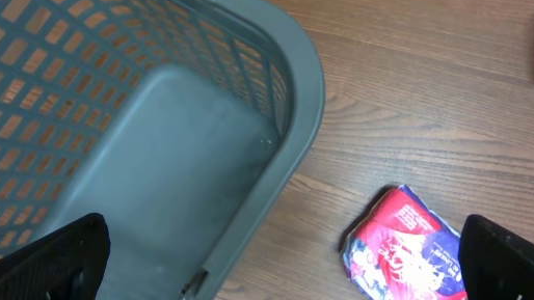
**Question:** Give the distance from the end effector fingertips to the grey basket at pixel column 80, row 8. Give it in centimetres.
**Answer:** 34.8

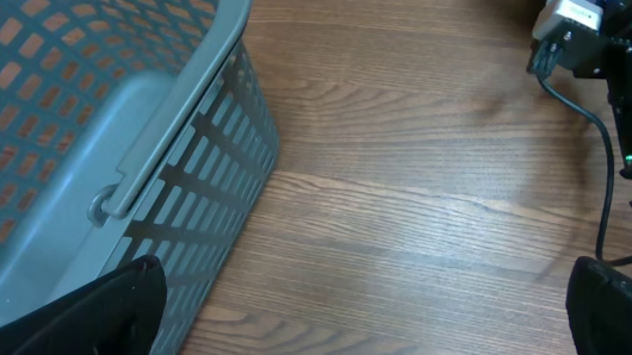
**Question:** Give the distance from the end effector fingertips to the grey basket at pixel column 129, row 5. Give it in centimetres.
**Answer:** 36.9

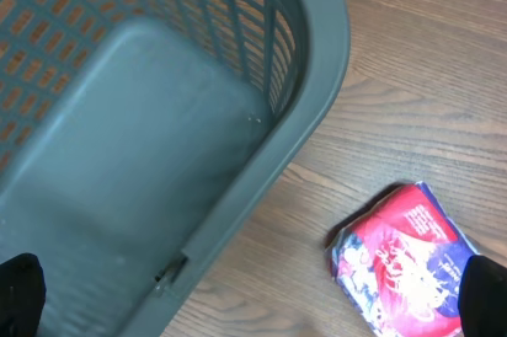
**Question:** Give the distance from the end effector fingertips to the red packet. Give it in centimetres.
**Answer:** 32.8

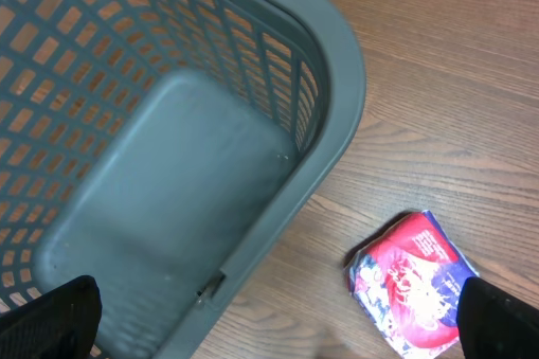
**Question:** Give the distance from the end effector fingertips to the grey basket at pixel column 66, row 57. Give it in centimetres.
**Answer:** 35.4

